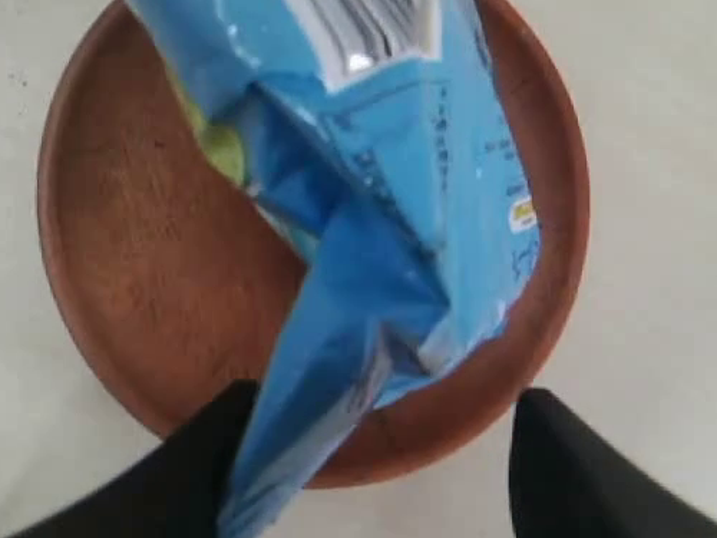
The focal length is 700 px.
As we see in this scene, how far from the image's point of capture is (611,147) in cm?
23.3

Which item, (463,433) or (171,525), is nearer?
(171,525)

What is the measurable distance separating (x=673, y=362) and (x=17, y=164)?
0.21 metres

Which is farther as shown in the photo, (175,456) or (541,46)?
(541,46)

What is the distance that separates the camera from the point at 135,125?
0.18 meters

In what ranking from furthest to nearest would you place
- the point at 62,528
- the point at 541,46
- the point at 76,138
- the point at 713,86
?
the point at 713,86, the point at 541,46, the point at 76,138, the point at 62,528

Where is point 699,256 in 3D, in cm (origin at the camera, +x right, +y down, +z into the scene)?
(11.8, -0.5, 24.5)

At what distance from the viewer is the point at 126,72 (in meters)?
0.18

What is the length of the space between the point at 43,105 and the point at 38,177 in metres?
0.02

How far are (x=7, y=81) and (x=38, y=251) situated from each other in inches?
1.70

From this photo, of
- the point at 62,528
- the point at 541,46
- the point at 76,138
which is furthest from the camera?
the point at 541,46

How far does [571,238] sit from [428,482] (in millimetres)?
86

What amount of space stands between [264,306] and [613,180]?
4.86 inches

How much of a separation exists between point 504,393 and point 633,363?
57 millimetres

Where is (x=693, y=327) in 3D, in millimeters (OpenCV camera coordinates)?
(116, 20, 245)

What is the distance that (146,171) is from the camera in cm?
18.2

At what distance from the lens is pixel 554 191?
0.21 m

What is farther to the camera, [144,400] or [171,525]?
[144,400]

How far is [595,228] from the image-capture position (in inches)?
9.11

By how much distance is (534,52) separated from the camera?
0.672 feet

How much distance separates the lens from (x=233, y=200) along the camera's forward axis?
0.618ft

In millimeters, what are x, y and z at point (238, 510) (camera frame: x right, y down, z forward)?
(-16, 33, 98)

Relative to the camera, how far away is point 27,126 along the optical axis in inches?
7.12
